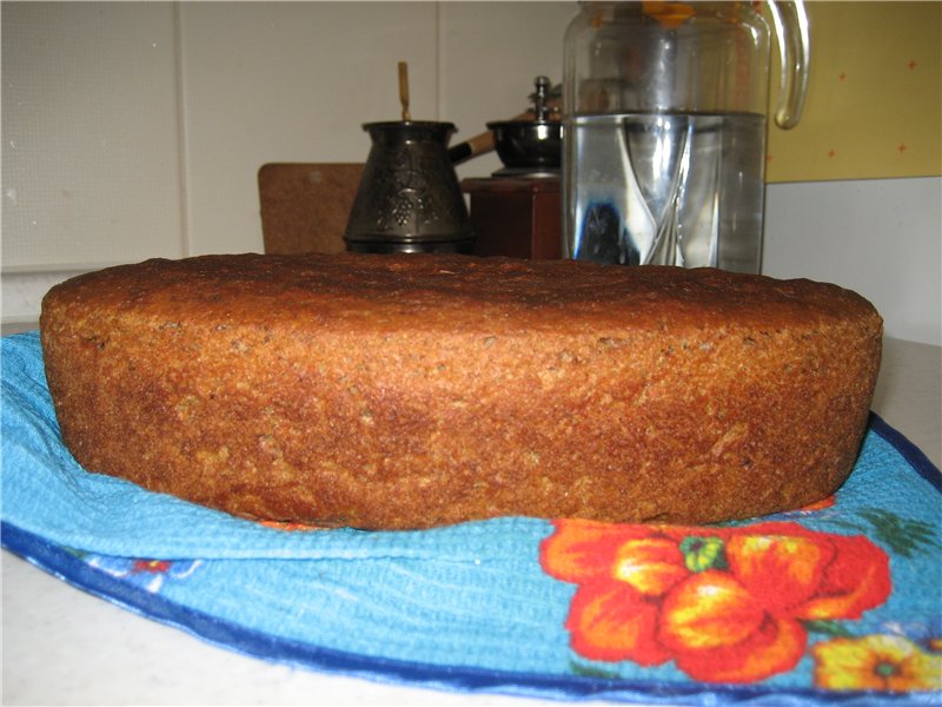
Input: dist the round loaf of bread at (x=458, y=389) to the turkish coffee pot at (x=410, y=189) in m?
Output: approximately 0.295 meters
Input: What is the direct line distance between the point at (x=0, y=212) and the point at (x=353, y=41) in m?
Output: approximately 0.231 meters
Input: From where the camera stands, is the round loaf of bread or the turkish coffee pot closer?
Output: the round loaf of bread
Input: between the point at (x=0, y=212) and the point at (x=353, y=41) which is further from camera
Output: the point at (x=353, y=41)
